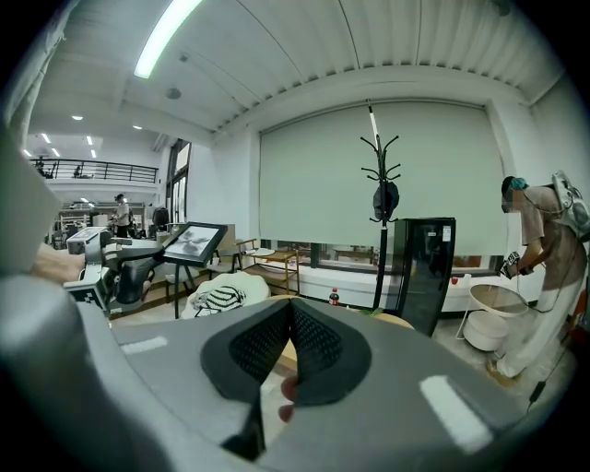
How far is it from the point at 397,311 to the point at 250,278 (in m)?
1.379

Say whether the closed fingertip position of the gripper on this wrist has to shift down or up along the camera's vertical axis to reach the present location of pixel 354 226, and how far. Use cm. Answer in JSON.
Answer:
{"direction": "up", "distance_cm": 8.0}

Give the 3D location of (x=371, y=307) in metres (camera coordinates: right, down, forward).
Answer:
(0.836, 0.840, 1.257)

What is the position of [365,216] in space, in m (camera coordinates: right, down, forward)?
(0.801, -0.138, 1.427)

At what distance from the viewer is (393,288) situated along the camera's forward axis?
1.017 meters

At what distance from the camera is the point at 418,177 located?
1.113 m

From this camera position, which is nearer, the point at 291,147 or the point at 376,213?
the point at 376,213

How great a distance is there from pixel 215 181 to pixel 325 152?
6.673 feet

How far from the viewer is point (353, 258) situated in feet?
5.402

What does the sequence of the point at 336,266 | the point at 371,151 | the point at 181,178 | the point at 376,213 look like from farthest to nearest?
the point at 181,178
the point at 336,266
the point at 371,151
the point at 376,213

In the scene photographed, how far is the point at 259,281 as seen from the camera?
1352mm

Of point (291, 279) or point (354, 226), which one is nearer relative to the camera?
point (354, 226)

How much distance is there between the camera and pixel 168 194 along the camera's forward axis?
4.612 metres

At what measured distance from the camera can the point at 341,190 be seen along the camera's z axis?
5.031ft

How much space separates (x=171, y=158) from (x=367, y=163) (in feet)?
23.589

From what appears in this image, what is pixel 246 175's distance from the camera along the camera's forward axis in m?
1.969

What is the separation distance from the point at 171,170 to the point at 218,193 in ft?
14.767

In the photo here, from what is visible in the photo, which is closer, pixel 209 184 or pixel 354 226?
pixel 354 226

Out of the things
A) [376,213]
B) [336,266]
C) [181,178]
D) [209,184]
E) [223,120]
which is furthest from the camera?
[181,178]

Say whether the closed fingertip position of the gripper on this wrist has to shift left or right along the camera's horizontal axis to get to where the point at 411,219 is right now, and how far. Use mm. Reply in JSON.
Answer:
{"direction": "right", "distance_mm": 808}

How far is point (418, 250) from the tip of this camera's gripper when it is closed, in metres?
1.074

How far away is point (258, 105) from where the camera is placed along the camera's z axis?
66.44 inches

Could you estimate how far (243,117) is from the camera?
6.025ft

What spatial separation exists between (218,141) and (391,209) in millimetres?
3043

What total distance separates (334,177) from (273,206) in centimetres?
93.3

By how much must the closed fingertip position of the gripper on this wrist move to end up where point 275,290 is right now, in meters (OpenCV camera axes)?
(-0.220, 0.759, 1.617)

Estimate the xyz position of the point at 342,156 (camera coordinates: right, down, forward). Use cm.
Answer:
(59.0, -85.8, 149.3)
